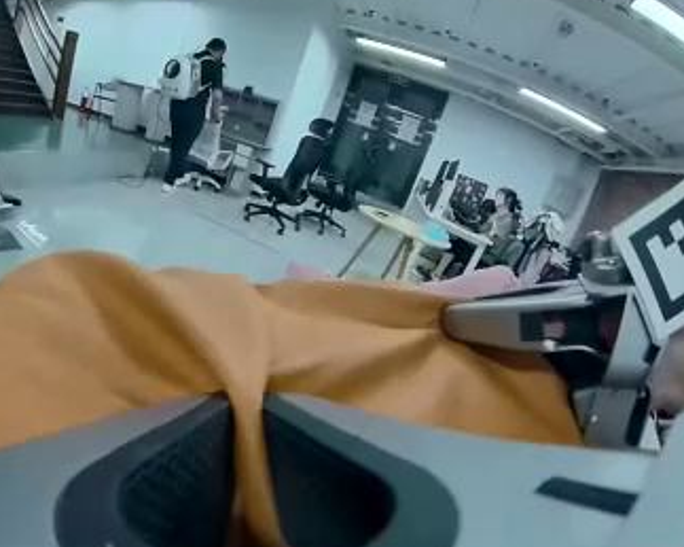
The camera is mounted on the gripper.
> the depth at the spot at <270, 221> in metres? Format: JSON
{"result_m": 3.30}
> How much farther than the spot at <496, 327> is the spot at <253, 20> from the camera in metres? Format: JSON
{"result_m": 3.06}
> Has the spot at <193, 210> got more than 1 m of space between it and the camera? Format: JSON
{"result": true}
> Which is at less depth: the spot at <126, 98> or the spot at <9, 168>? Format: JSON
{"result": "spot at <9, 168>"}
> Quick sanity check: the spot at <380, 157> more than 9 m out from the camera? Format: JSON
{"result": false}
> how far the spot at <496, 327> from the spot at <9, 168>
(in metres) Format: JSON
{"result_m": 3.04}
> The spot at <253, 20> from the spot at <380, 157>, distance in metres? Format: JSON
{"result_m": 2.84}
